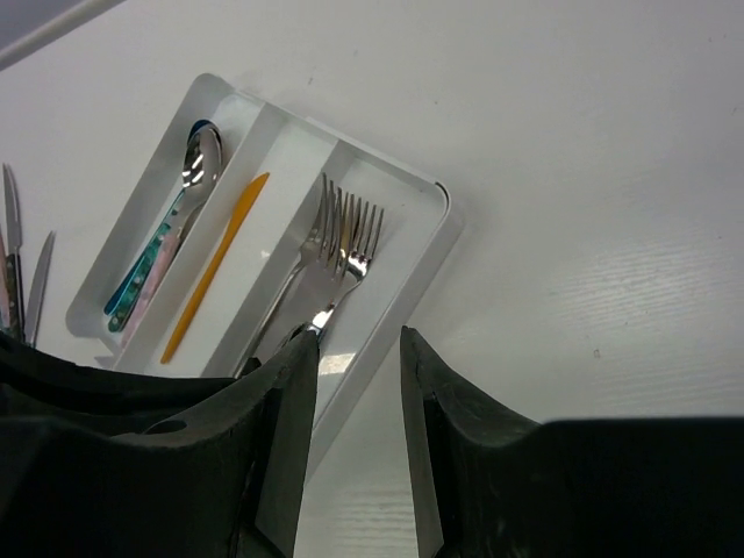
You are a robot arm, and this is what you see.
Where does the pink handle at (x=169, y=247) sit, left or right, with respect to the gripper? left
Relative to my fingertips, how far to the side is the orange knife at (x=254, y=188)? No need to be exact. 10 centimeters left
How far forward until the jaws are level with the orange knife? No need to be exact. 23 centimeters
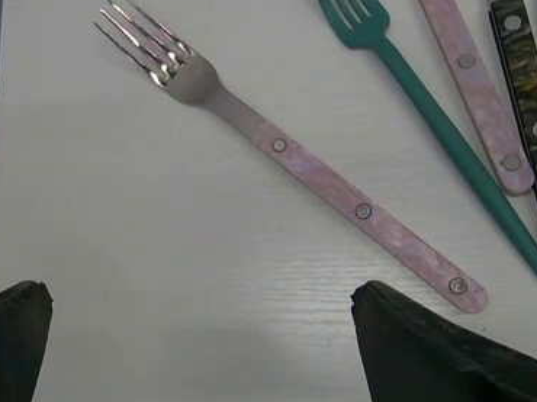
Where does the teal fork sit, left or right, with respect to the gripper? right
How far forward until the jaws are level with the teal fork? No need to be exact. 15 centimeters
